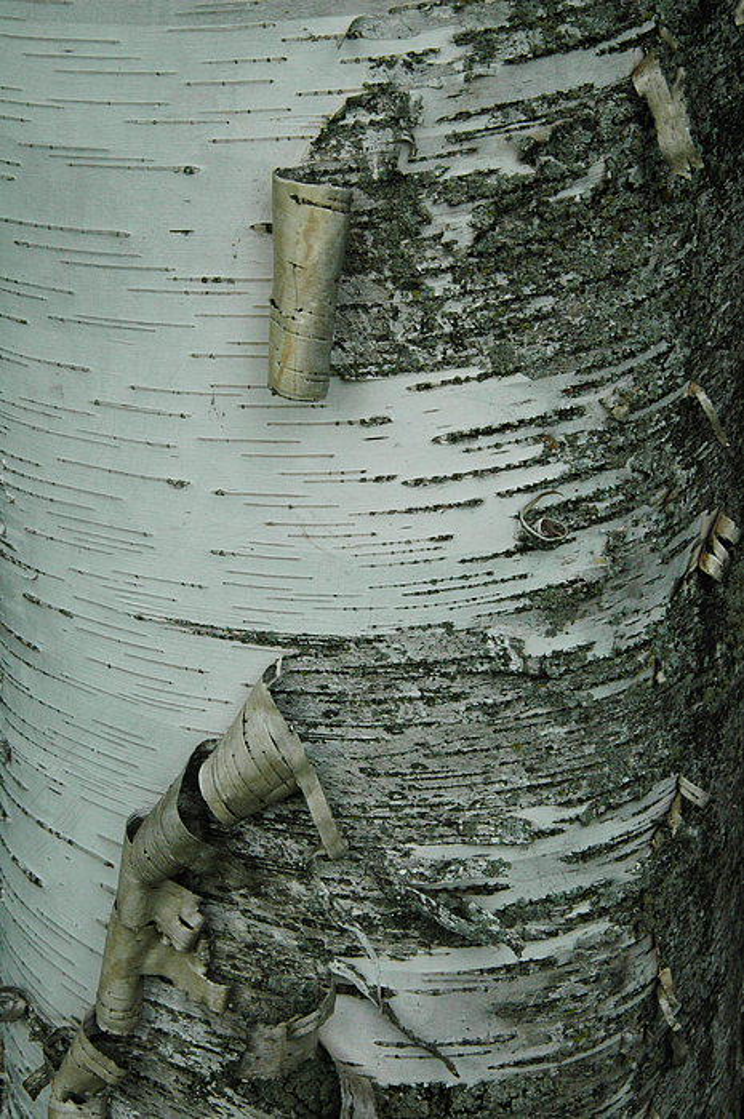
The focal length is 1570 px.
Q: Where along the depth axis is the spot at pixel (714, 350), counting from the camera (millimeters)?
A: Close to 668mm.
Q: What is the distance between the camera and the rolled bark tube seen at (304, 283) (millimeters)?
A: Its depth is about 583mm.
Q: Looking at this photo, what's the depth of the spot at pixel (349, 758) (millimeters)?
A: Maybe 654mm.
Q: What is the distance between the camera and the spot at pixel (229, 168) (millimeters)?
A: Roughly 594mm from the viewpoint.
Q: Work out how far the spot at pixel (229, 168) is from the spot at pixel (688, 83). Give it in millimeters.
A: Best guess: 185mm.
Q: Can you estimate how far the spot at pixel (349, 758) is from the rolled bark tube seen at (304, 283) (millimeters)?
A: Best guess: 199mm.
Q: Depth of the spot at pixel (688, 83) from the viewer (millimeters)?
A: Around 618mm.
